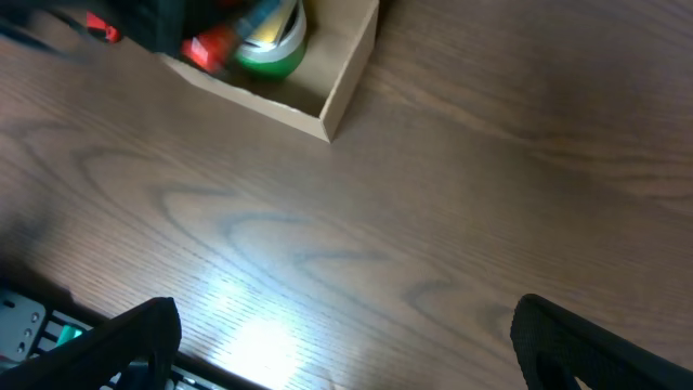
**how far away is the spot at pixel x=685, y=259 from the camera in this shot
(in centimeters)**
40.5cm.

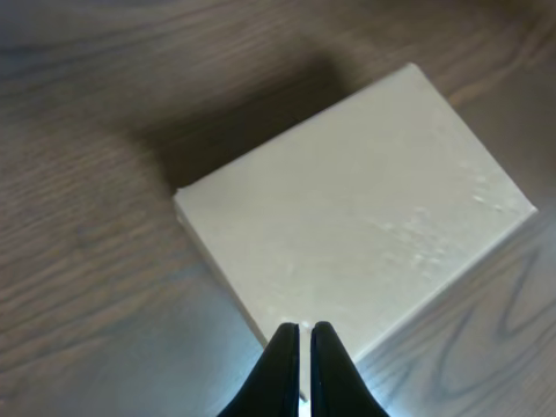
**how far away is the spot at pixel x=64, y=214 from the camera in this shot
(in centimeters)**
29.9cm.

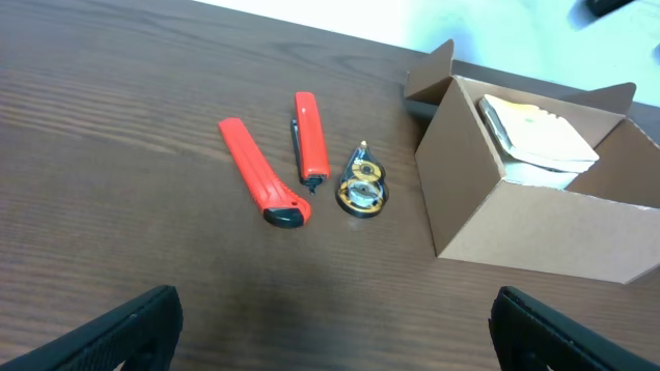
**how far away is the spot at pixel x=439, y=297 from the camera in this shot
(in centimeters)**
25.9cm.

